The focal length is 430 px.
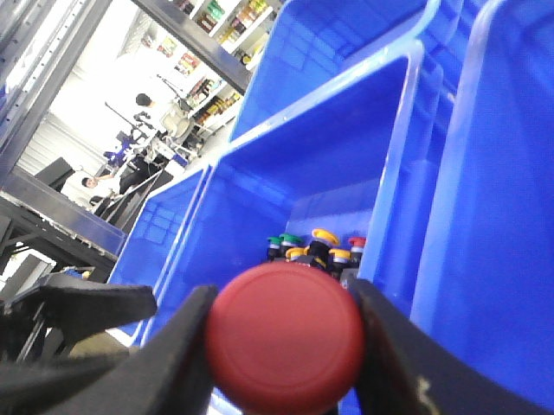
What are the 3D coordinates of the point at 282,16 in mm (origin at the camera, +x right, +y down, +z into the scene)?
(15, -340, 806)

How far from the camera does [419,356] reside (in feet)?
0.25

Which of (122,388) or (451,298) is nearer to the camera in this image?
(122,388)

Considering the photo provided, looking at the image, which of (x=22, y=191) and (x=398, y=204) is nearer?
(x=398, y=204)

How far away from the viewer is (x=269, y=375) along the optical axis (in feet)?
0.30

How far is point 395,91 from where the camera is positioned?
41.0 centimetres

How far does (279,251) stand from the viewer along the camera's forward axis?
2.223 feet

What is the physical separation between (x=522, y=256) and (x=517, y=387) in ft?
0.26

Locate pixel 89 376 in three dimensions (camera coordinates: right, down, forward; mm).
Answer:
(-88, 85, 204)

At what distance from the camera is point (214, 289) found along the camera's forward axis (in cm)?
11.0

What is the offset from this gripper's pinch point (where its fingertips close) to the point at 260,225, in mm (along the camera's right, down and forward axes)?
(-26, 14, 600)

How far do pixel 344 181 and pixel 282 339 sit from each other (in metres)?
0.54

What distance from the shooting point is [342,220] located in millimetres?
615

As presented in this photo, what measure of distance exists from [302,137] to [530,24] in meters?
0.29

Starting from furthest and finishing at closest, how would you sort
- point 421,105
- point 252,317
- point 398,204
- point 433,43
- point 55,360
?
point 433,43
point 421,105
point 398,204
point 55,360
point 252,317

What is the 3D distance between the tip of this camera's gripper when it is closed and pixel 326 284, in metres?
0.02

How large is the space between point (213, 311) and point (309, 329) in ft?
0.07

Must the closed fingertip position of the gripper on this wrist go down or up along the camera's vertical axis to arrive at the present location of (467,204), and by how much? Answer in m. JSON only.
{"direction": "up", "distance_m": 0.028}

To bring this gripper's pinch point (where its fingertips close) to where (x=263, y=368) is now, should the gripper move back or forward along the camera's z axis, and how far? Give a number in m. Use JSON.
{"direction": "back", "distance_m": 0.025}

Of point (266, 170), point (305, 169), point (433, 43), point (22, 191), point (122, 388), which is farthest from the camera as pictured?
point (22, 191)

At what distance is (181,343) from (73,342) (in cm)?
24.6

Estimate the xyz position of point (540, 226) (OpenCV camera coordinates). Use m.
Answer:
(0.177, 0.019, 0.285)

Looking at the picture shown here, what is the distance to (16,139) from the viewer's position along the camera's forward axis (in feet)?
3.14

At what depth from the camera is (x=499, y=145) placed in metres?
0.28

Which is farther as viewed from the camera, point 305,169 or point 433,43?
point 305,169

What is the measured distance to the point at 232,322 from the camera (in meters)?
0.10
